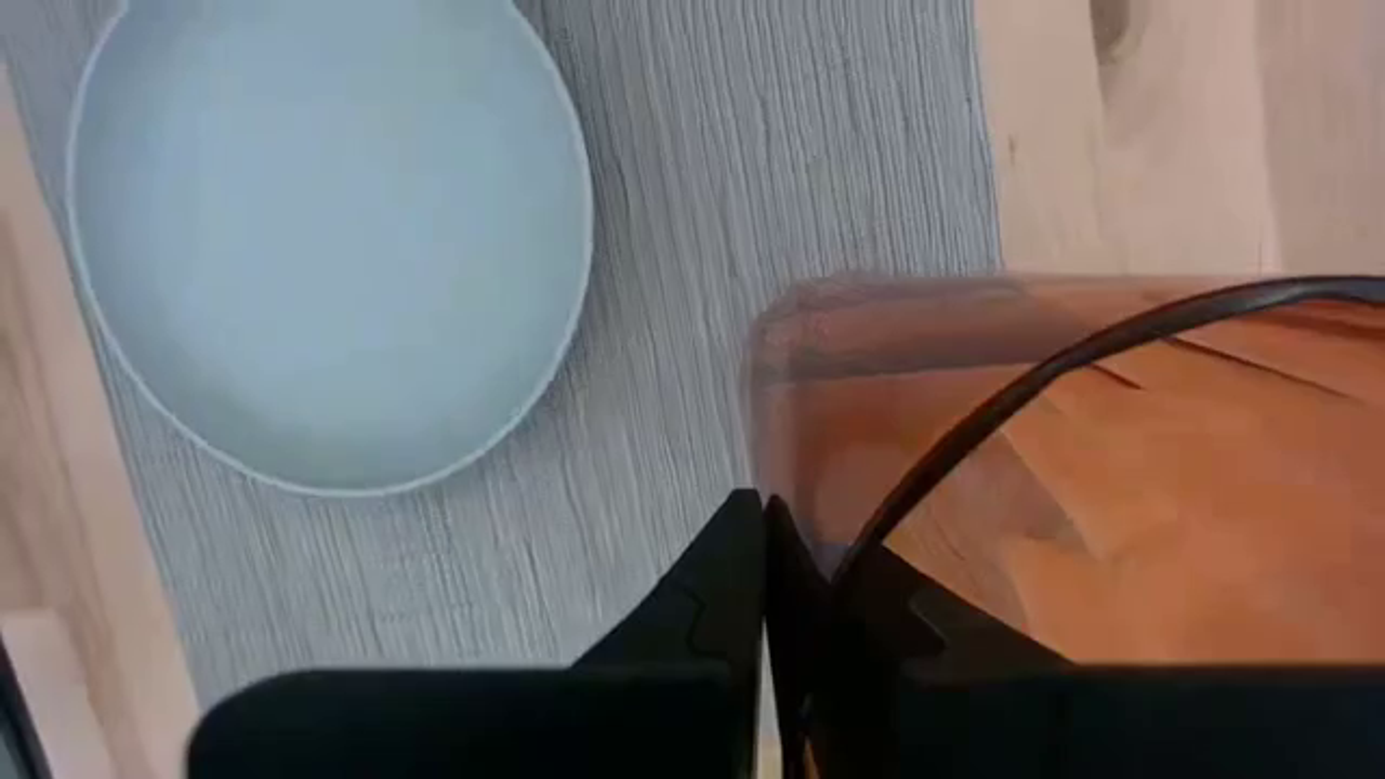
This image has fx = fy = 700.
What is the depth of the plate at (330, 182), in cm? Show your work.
Real size ≈ 19.4 cm
Edges: (72, 247), (589, 247)
Size in pixels = 589 − 72 = 517 px
Depth = focal length × real size / size in pixels = 700 × 19.4 / 517 = 26.3 cm
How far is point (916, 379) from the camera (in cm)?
24.3
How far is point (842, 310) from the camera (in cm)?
24.4
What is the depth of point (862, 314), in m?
0.24
